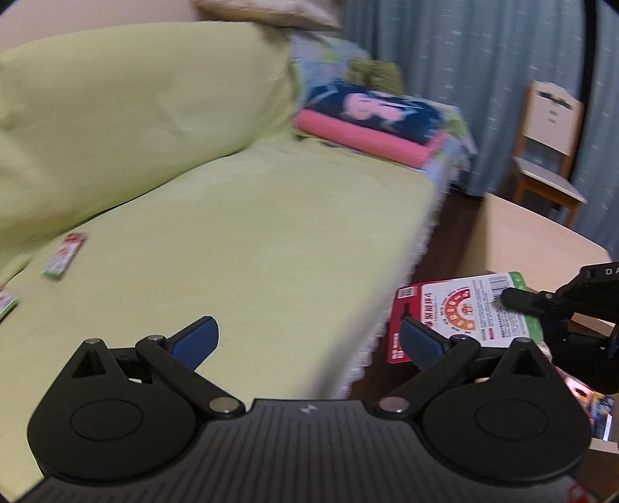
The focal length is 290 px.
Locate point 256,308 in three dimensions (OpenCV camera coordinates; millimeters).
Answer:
(-76, 79, 397)

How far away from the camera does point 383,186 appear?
751mm

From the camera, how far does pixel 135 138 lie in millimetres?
558

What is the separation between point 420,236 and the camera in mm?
696

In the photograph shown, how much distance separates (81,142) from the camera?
444 mm

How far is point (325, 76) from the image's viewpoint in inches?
41.16

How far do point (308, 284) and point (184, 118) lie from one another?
56.2 cm

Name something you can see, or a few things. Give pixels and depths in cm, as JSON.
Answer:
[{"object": "small chair", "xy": [549, 144], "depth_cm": 121.2}]

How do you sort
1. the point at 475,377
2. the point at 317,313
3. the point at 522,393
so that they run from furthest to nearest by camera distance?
the point at 317,313
the point at 475,377
the point at 522,393

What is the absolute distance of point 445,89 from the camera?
146.8 centimetres

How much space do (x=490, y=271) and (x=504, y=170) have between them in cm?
155.5

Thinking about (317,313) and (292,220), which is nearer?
(317,313)

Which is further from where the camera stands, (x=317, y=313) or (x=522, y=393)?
(x=317, y=313)

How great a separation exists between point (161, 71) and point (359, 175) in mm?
608

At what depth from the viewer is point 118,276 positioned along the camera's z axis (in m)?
0.425

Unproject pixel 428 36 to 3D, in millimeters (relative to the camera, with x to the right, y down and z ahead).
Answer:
(739, -1351, 1329)

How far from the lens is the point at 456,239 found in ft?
4.338

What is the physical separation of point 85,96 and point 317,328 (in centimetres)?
65.7
